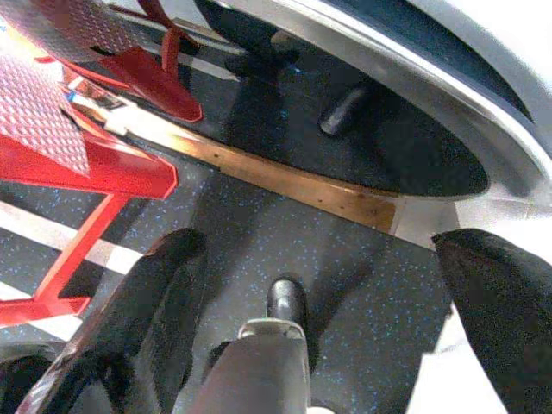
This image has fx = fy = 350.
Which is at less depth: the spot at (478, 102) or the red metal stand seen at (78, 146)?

The spot at (478, 102)

